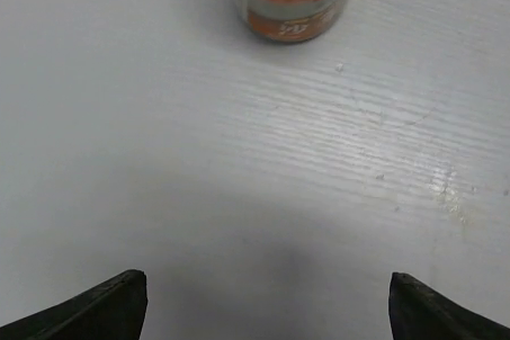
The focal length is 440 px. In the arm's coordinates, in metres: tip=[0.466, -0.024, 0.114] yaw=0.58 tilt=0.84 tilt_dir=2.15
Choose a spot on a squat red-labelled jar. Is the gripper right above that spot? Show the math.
Squat red-labelled jar: pixel (291, 0)
Where the gripper would land: (271, 255)
Gap right in the image ≈ 0.009 m
Gap up in the image ≈ 0.107 m
Image right, in the arm's axes = (cos(yaw), sin(yaw)) = (cos(0.58), sin(0.58)) = (0.836, 0.548)
Image up, in the arm's axes = (-sin(yaw), cos(yaw)) = (-0.548, 0.836)
Move = gap right × image right + gap up × image up = 0.009 × (0.836, 0.548) + 0.107 × (-0.548, 0.836) = (-0.051, 0.094) m
Goal = tip + move = (0.466, -0.024) + (-0.051, 0.094) = (0.415, 0.070) m
Distance to move = √((-0.051)² + 0.094²) = 0.107 m
Lined up (within 0.02 m)? 0.107 ≥ 0.02, so no
